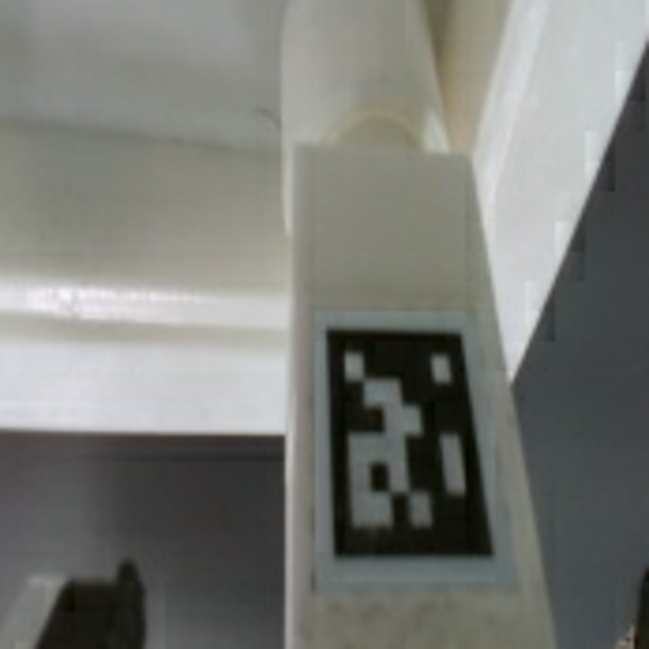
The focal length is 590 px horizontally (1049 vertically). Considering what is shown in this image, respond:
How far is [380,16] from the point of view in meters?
0.113

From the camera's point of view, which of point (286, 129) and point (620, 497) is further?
point (620, 497)

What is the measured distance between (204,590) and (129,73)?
0.156 m

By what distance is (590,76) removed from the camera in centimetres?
10.6

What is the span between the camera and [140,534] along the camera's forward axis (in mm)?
230

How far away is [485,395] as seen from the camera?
8.3 centimetres

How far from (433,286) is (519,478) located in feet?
0.068

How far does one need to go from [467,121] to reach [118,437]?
13.4cm

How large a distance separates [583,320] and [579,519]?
0.279 ft

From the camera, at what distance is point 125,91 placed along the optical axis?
134 millimetres

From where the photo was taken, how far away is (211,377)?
0.138m

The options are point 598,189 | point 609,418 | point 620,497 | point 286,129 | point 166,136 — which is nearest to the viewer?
point 286,129

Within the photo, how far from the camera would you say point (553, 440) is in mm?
220

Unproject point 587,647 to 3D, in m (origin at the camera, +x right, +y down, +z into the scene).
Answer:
(0.145, 0.100, 0.325)

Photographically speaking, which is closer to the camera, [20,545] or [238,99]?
[238,99]

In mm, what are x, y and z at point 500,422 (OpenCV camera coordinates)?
(25, 8, 82)

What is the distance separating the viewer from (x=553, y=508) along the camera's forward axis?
245mm

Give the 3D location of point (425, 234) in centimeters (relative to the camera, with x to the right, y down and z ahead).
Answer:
(1.6, -0.8, 9.4)

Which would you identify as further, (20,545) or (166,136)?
(20,545)

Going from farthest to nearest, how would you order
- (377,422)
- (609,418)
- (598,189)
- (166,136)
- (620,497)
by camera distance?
(620,497)
(609,418)
(598,189)
(166,136)
(377,422)

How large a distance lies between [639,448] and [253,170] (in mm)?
171

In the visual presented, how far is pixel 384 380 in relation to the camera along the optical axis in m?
0.083

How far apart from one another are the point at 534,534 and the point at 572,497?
184 millimetres
